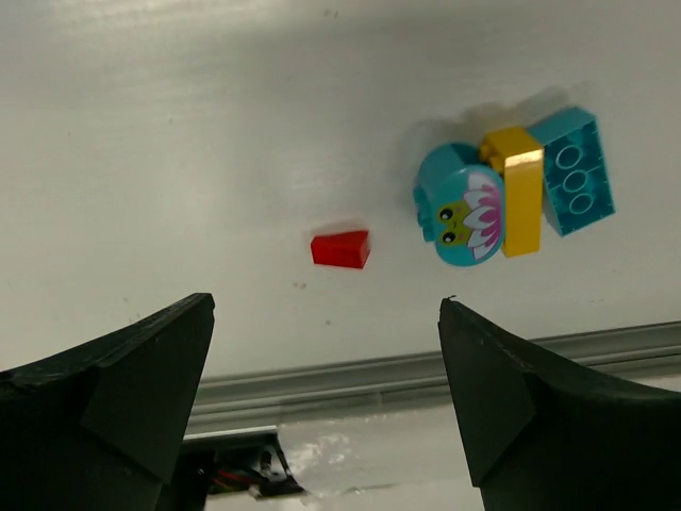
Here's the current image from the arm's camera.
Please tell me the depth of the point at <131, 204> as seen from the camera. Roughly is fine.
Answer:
About 24 cm.
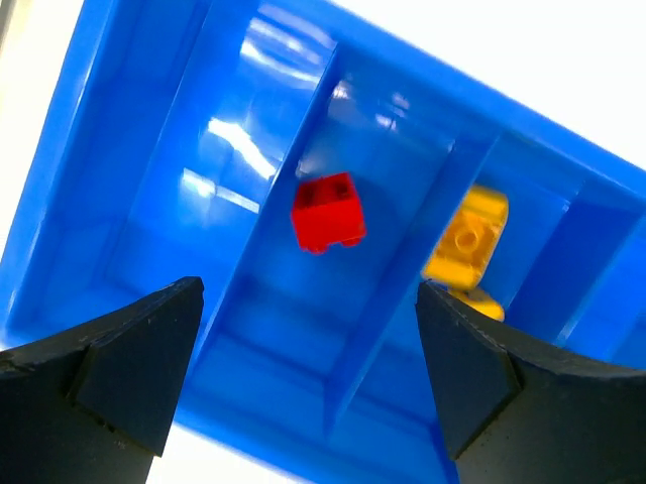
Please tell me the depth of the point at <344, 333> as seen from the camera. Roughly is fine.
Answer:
About 26 cm.
